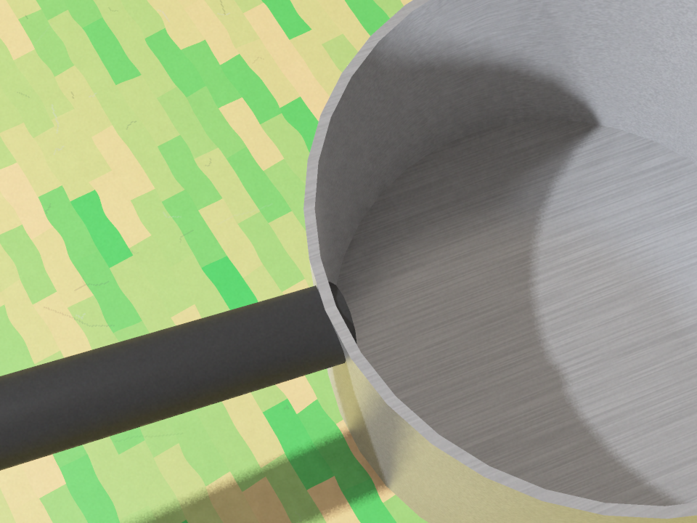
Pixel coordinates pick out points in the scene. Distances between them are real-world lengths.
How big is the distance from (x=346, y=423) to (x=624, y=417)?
0.091 m

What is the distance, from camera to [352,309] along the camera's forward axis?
396mm

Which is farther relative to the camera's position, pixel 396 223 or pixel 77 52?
pixel 77 52

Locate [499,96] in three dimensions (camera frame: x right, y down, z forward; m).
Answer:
(0.053, -0.058, 0.407)

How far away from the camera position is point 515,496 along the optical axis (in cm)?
28.4

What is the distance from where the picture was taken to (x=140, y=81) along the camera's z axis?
43.9cm

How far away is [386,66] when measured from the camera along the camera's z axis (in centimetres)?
34.7

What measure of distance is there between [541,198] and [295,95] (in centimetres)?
10.0

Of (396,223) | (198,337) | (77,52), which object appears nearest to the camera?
(198,337)

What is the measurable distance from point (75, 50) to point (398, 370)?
0.178m

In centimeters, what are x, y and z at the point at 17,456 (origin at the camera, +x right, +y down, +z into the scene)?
(-7.8, 4.6, 27.6)

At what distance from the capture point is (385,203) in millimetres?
412

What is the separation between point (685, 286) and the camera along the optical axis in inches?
15.66

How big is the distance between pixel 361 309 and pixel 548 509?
0.128 meters

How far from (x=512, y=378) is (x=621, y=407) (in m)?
0.036

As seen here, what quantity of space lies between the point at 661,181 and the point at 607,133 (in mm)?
27

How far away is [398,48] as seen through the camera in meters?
0.345

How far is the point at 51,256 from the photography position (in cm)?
40.9

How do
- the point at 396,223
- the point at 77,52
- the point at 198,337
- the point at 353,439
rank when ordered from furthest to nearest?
the point at 77,52, the point at 396,223, the point at 353,439, the point at 198,337

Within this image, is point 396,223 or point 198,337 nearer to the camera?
point 198,337

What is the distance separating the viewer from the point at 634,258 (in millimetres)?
402

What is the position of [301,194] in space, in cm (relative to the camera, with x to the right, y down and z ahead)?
(-1.7, -2.4, 41.8)
